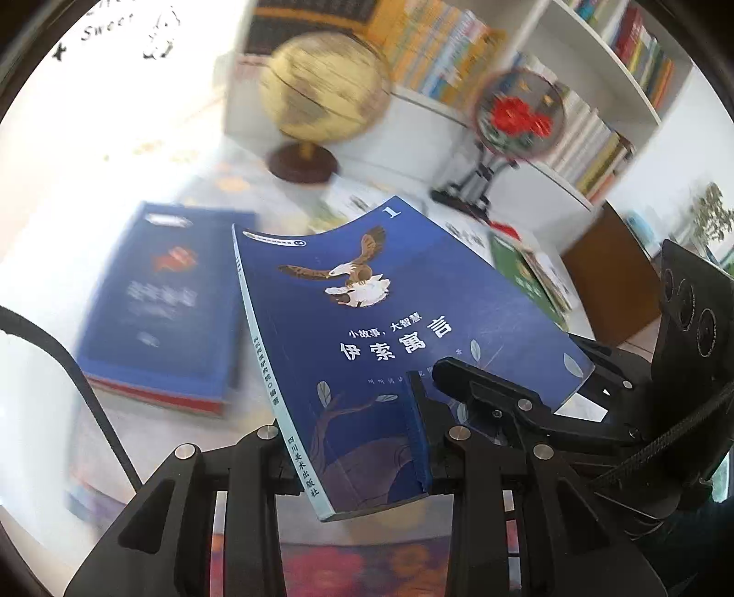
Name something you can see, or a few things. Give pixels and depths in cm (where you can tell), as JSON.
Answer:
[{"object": "blue eagle book", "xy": [390, 331], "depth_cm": 15.1}, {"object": "stand", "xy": [519, 115], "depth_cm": 38.2}, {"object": "globe", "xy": [321, 87], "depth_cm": 27.8}, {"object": "bookshelf", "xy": [592, 120]}]

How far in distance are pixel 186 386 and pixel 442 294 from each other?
202 millimetres

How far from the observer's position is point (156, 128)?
422 millimetres

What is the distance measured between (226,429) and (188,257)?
17.4 cm

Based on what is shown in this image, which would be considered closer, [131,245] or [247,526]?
[247,526]

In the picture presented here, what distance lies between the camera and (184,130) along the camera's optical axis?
1.455 ft

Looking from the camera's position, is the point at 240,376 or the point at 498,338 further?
the point at 240,376

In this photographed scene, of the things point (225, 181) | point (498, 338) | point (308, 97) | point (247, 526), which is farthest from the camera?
point (225, 181)

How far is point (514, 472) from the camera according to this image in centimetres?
6.0

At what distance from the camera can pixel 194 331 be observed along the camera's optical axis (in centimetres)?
21.3

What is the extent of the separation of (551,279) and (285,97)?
623 millimetres

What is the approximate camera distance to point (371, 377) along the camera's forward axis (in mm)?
125

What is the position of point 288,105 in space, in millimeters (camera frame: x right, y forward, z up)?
(-101, 298, 267)

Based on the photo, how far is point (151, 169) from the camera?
1.149 ft

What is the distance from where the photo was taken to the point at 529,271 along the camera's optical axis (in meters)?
0.512

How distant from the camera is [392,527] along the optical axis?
7.89 inches

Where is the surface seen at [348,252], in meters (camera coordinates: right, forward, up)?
(-0.012, 0.208, 0.040)

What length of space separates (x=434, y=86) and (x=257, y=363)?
1.953 feet
